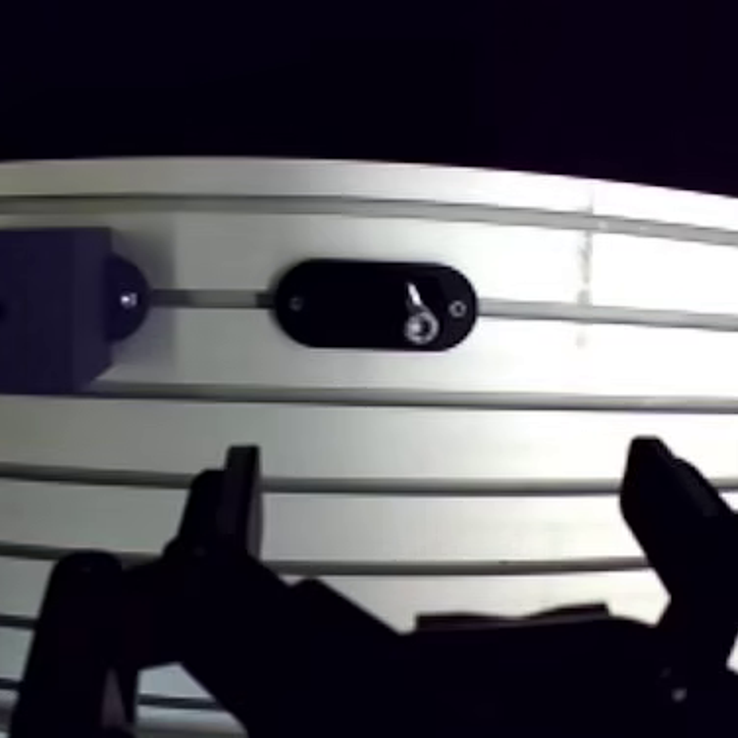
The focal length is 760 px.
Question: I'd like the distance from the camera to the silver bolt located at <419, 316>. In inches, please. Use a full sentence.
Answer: The distance from the camera to the silver bolt located at <419, 316> is 14.9 inches.

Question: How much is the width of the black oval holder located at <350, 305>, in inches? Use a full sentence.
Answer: The width across the black oval holder located at <350, 305> works out to 1.7 inches.

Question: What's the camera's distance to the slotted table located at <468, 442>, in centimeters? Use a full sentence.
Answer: The depth of the slotted table located at <468, 442> is 40.6 centimeters.

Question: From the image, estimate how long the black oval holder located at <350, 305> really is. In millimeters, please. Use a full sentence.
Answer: From one end to the other, the black oval holder located at <350, 305> is roughly 107 millimeters.

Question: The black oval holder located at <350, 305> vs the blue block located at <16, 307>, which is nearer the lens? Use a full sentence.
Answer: Looking at the black oval holder located at <350, 305> and the blue block located at <16, 307>, the camera sits closer to the blue block.

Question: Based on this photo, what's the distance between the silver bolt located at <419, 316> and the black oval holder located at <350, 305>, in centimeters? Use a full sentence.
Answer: A string stretched from the silver bolt located at <419, 316> to the black oval holder located at <350, 305> would measure 3.5 centimeters.

